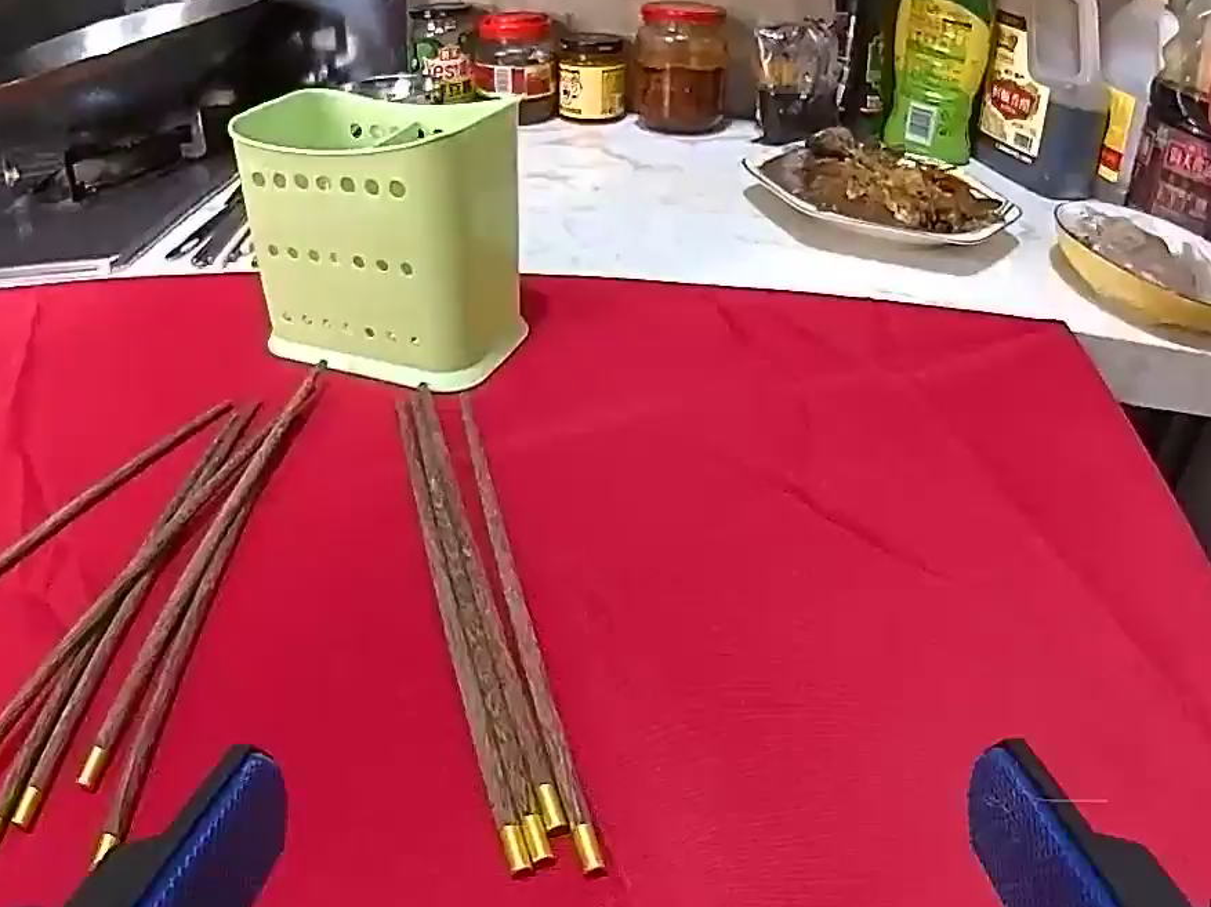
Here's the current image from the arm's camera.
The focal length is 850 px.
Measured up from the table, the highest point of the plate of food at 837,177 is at 4 centimetres.
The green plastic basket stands 13 centimetres high.
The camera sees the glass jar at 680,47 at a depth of 73 centimetres.
